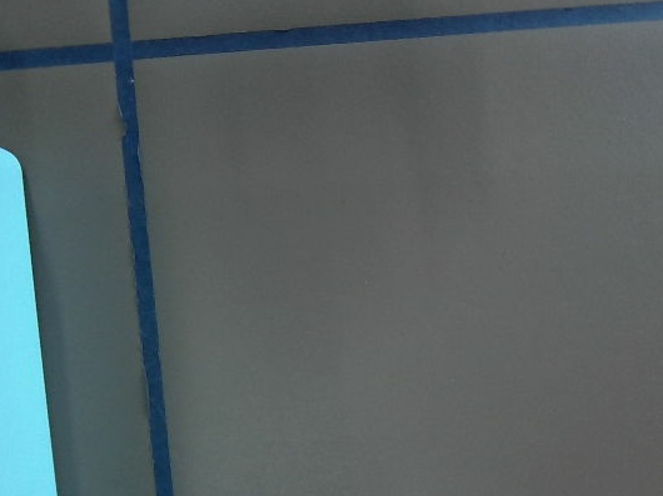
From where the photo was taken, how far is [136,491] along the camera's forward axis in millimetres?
332

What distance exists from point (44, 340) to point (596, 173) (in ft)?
1.088

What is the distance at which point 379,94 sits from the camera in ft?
1.086

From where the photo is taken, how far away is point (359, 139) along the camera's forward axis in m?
0.331

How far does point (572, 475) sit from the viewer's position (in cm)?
34.7

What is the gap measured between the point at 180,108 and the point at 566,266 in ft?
0.783

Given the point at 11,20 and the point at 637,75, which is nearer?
the point at 11,20

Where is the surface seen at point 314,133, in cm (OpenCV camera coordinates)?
(-1.0, -6.5, 33.0)

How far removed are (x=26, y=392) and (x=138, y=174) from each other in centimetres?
13.2

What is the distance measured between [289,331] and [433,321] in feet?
0.275

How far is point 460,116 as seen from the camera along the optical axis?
33.4 centimetres

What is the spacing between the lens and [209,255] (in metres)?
0.330

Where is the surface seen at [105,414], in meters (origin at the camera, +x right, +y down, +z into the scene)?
(-0.132, 0.097, 0.330)

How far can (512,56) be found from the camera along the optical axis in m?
0.334

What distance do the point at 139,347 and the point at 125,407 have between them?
0.120 feet

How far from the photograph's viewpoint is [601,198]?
0.340 m

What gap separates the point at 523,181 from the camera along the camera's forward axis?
1.107ft

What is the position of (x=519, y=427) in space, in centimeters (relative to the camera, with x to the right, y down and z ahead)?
(11.1, 10.7, 34.4)

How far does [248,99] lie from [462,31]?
126mm
